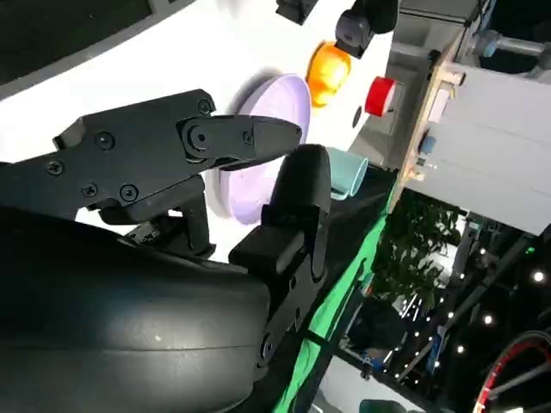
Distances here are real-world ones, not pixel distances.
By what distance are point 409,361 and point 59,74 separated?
5.313 m

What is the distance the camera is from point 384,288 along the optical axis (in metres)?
4.402

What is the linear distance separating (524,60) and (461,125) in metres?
0.486

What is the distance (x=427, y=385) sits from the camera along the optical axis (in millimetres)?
4643

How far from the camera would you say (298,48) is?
1.378 feet

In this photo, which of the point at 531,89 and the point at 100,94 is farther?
the point at 531,89

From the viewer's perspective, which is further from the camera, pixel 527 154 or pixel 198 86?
pixel 527 154

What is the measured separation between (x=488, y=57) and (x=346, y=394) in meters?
2.212

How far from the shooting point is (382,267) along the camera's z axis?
436.3 cm

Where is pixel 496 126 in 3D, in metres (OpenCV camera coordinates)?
(1.447, -0.544, 2.196)

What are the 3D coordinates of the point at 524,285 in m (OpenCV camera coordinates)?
(3.222, 0.986, 4.328)

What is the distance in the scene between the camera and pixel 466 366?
470.5cm

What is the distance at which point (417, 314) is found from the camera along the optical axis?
15.528 ft

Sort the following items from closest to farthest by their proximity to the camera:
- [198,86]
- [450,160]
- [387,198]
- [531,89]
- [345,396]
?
[198,86] → [387,198] → [345,396] → [531,89] → [450,160]

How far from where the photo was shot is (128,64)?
0.220 m

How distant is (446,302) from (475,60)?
3.636 meters

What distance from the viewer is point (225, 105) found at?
0.332 m

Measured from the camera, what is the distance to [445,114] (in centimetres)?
227.3

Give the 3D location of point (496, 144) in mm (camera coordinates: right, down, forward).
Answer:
(1502, -448, 2281)

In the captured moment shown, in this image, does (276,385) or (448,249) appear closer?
(276,385)

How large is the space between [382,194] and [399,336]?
2.500 metres

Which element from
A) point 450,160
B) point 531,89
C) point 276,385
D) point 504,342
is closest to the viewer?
point 276,385

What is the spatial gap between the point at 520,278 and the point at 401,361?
1.912 meters
